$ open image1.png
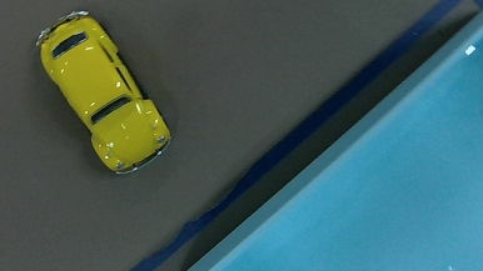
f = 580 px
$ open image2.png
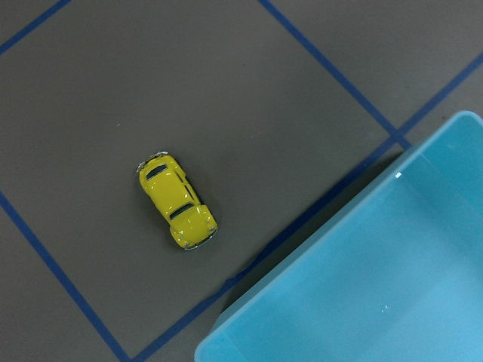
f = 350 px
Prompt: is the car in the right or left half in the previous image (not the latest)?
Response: Left.

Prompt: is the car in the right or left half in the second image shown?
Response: Left.

